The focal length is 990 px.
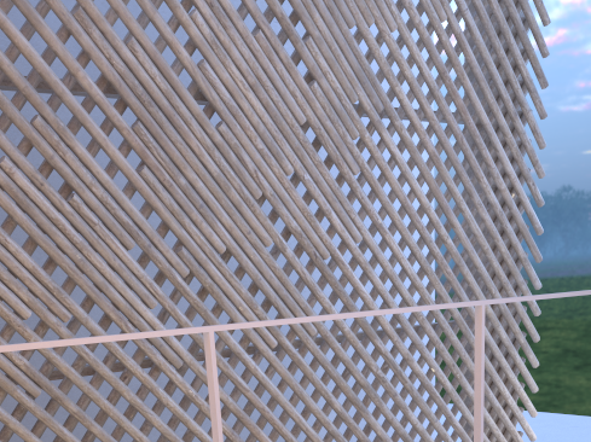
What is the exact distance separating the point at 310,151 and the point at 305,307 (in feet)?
1.64

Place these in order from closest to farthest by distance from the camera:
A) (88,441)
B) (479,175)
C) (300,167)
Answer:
(88,441) → (300,167) → (479,175)

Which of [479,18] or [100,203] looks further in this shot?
[479,18]

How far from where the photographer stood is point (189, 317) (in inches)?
138

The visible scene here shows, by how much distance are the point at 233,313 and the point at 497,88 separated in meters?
1.65

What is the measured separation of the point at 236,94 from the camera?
3.64m

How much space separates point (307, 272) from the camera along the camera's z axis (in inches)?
150

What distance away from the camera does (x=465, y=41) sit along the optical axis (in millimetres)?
4442

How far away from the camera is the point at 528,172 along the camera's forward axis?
472 cm

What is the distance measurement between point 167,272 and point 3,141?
2.01 feet

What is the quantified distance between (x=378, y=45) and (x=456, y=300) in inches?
38.9

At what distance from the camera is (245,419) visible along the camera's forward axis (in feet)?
11.7

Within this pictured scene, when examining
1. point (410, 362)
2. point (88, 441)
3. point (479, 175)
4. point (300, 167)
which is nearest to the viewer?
point (88, 441)

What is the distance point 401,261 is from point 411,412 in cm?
57

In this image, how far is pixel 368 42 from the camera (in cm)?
409

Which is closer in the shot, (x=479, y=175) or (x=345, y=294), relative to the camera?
(x=345, y=294)

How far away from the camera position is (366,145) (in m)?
4.06

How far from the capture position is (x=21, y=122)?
10.2ft

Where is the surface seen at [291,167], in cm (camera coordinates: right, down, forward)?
(-1, -16, 378)

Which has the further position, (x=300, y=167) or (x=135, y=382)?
(x=135, y=382)

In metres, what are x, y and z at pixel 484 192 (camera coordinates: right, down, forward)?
(0.77, -0.10, 4.54)

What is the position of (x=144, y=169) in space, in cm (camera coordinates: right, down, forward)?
(-45, -14, 336)

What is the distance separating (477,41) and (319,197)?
3.44ft
